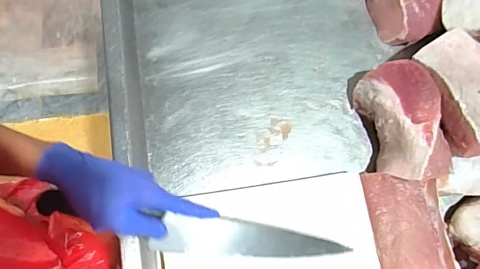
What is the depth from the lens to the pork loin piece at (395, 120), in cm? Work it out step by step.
Edges: (402, 59), (402, 179)
Physical span across the line of sight ≈ 17.4 cm
Span in pixels = 179 - 59 = 120 px
Focal length ≈ 400 px
Depth = focal length × physical span / span in pixels = 400 × 17.4 / 120 = 58.0 cm
